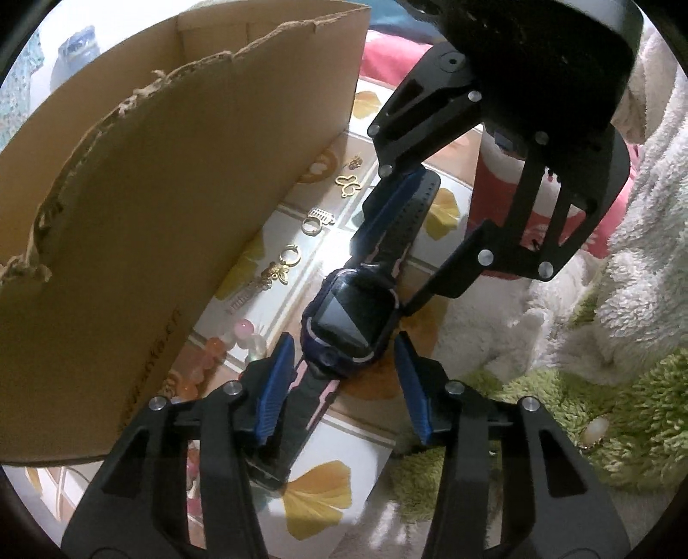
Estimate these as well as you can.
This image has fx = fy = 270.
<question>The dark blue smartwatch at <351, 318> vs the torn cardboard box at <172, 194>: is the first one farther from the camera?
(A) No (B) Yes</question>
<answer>B</answer>
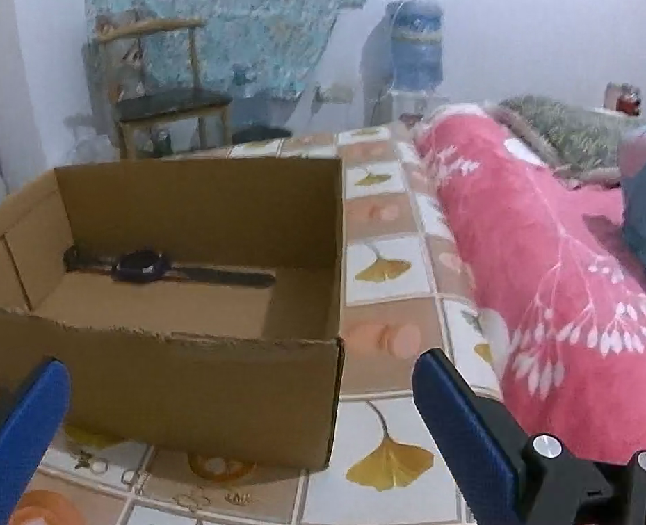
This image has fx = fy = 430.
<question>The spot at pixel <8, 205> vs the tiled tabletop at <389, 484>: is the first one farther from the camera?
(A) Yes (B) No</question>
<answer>A</answer>
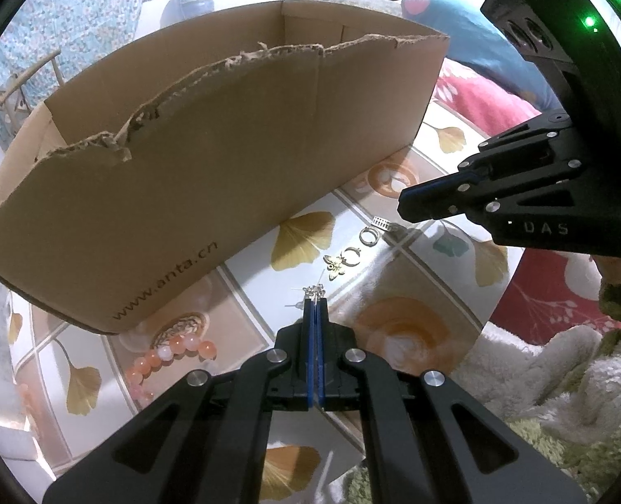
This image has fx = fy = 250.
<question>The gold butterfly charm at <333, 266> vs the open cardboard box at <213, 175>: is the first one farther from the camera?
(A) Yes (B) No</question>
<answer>A</answer>
